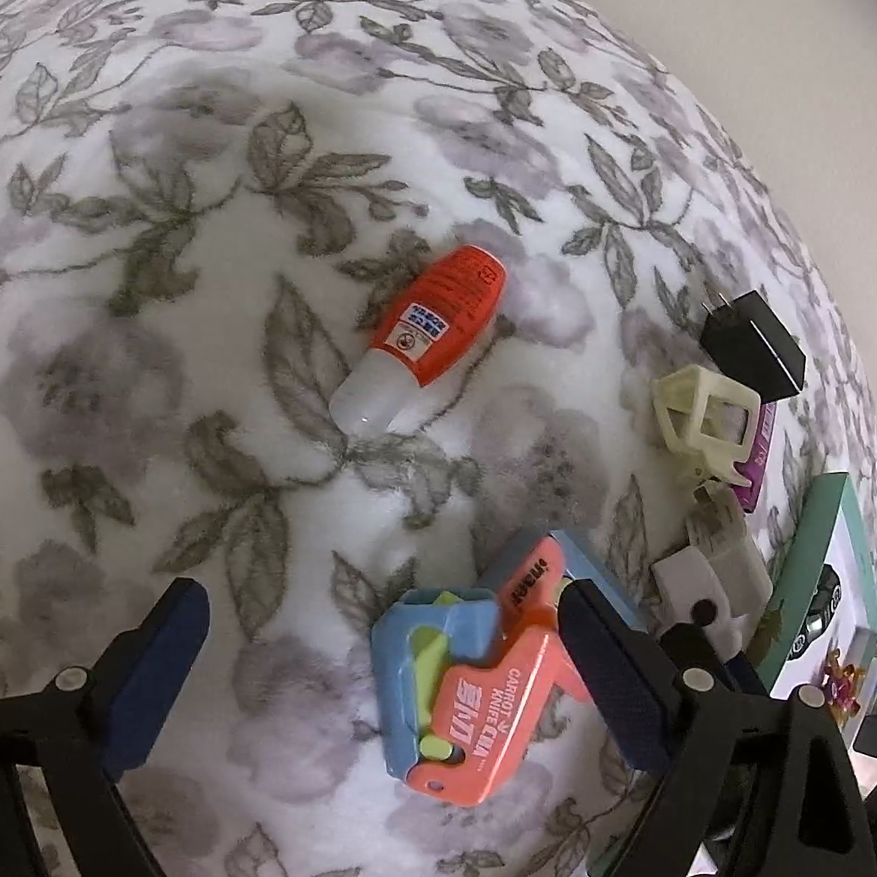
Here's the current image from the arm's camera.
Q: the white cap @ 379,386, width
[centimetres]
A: About 1.8 centimetres, judging by the image.
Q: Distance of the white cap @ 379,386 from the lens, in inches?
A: Its depth is about 5.2 inches.
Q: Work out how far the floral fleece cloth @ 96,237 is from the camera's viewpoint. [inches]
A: Looks like 5.1 inches.
